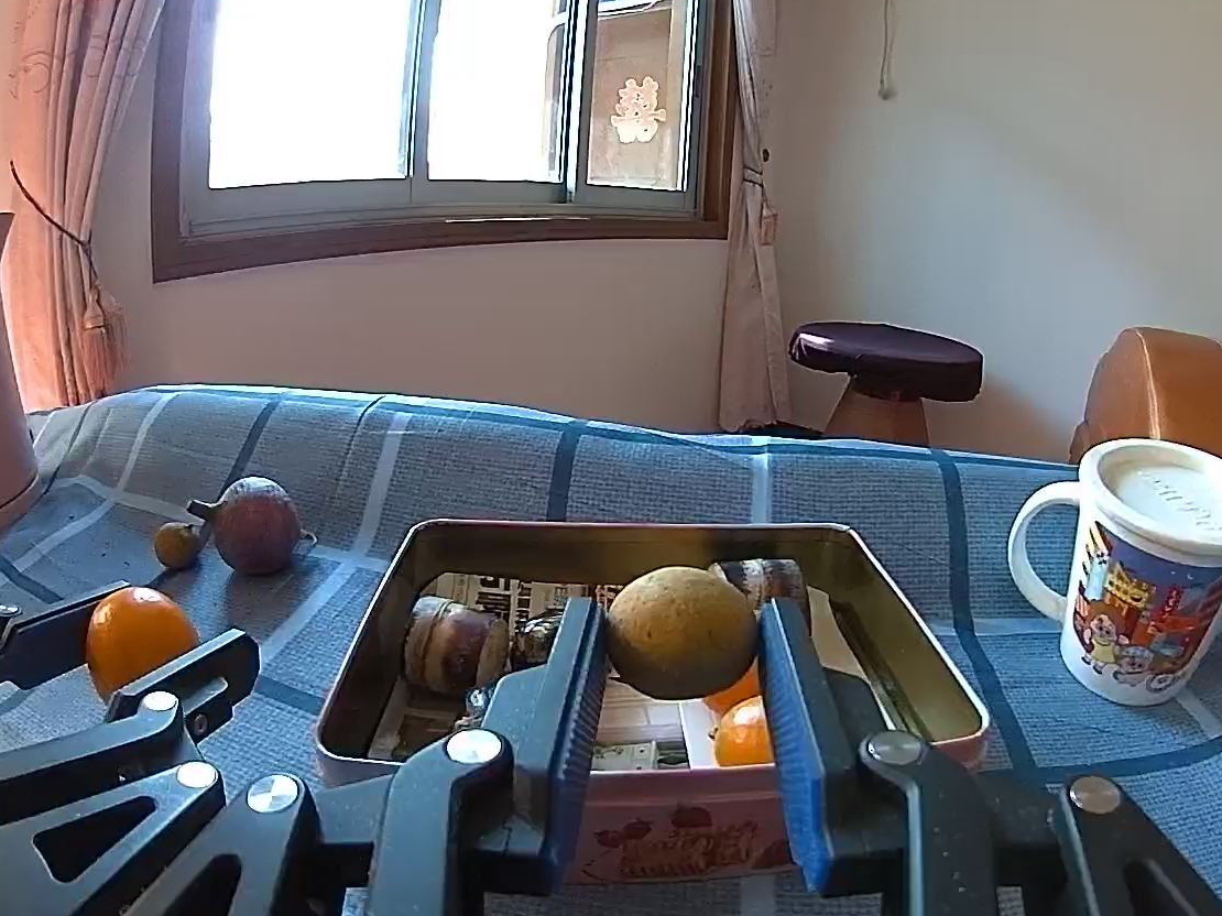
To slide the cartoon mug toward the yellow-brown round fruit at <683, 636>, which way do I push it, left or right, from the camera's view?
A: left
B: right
A
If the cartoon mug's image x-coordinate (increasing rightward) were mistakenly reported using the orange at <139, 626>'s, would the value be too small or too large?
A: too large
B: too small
B
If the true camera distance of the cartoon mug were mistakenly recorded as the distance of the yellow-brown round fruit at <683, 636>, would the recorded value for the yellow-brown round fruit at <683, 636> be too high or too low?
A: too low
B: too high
B
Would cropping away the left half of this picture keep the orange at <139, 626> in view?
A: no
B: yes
A
